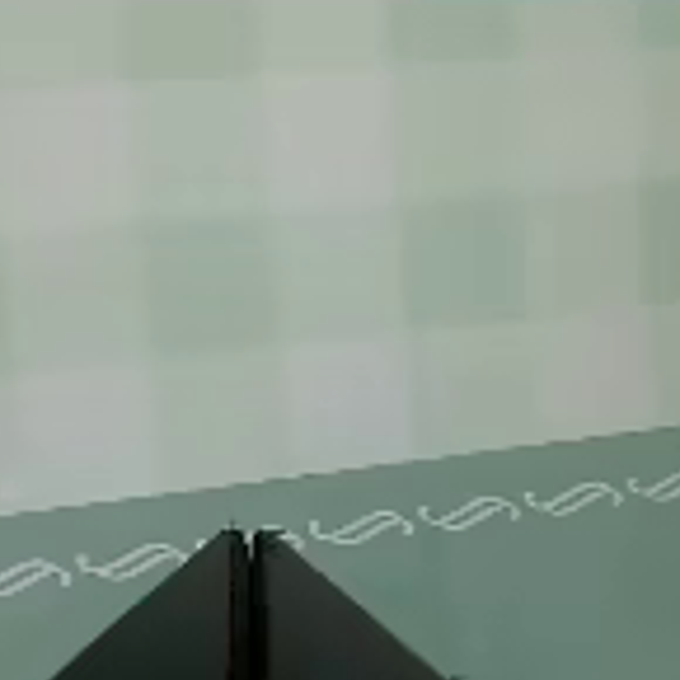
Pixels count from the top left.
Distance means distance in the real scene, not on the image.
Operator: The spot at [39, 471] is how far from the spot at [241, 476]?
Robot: roughly 59 mm
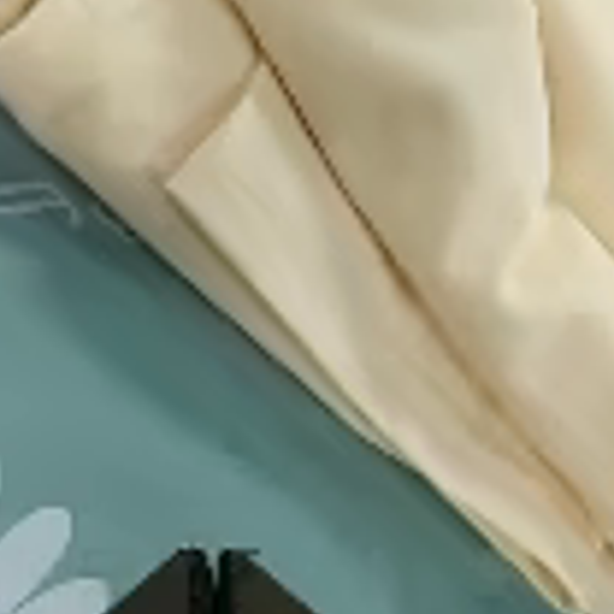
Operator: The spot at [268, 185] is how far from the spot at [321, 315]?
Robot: roughly 34 mm
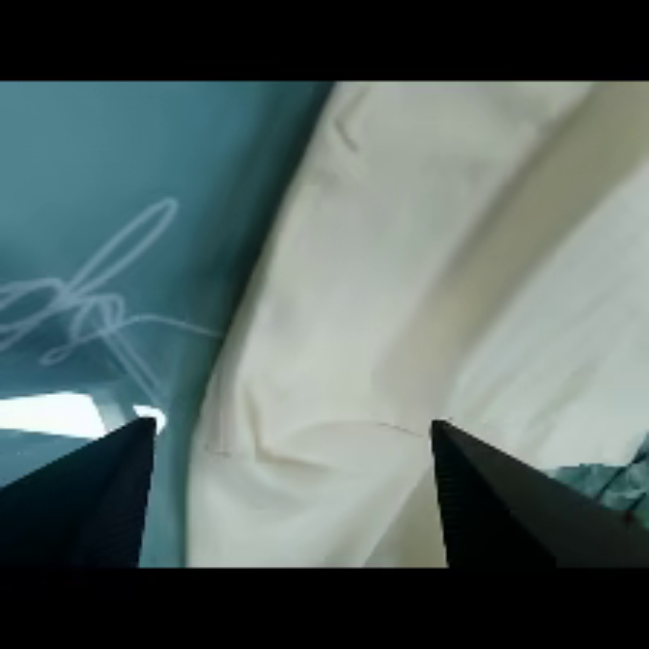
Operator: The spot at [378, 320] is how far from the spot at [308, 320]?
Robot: roughly 36 mm
